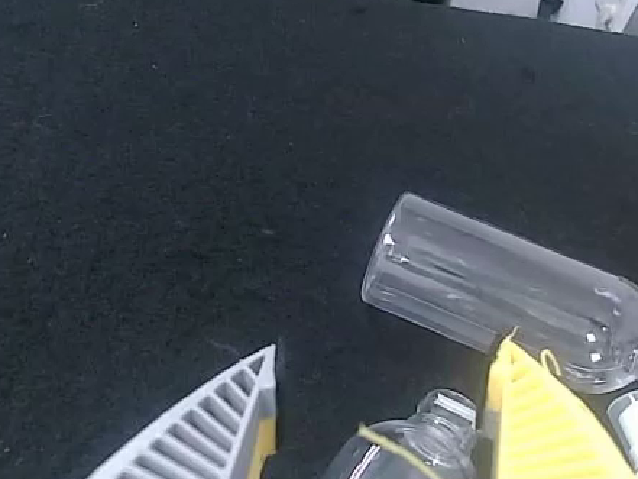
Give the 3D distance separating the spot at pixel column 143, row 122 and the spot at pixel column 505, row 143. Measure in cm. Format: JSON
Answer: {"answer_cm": 18.1}
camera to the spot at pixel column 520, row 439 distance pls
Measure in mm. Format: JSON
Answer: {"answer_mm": 110}
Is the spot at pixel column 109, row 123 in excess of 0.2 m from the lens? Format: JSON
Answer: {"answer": true}
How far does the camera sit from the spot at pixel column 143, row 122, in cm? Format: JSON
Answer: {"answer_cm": 31.5}
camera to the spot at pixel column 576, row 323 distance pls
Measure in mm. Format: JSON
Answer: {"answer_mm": 219}
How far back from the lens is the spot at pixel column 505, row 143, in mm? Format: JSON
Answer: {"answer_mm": 342}
